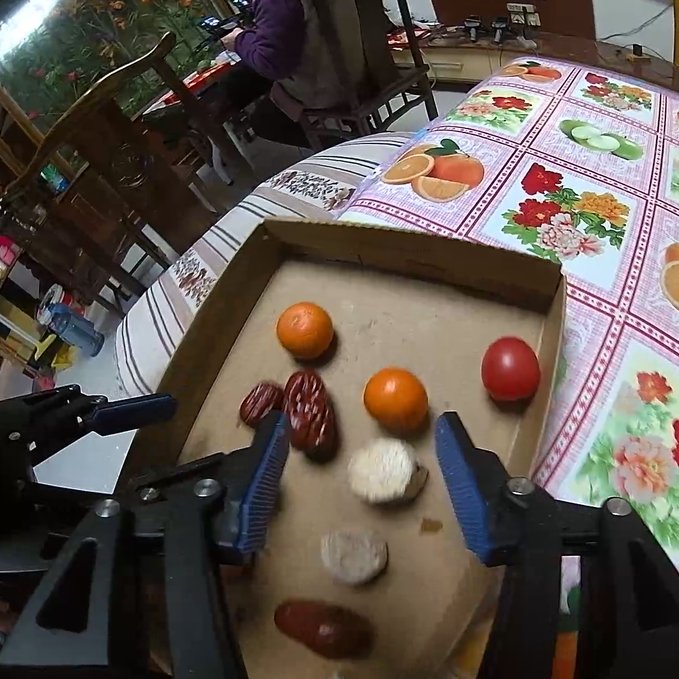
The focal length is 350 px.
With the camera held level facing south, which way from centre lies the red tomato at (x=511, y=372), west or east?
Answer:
west
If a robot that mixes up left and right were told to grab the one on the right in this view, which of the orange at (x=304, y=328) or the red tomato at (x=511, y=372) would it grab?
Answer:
the orange
